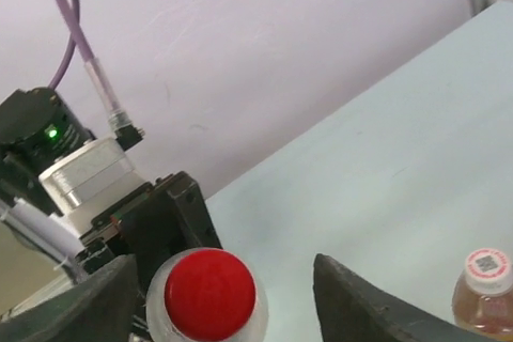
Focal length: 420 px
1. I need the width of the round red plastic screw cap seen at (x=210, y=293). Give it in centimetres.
3.0 centimetres.
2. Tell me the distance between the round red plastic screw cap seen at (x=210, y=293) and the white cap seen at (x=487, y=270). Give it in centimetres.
24.7 centimetres.
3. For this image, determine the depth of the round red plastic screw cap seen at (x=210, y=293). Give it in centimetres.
13.5 centimetres.
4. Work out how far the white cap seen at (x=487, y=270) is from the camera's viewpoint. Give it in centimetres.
29.3 centimetres.
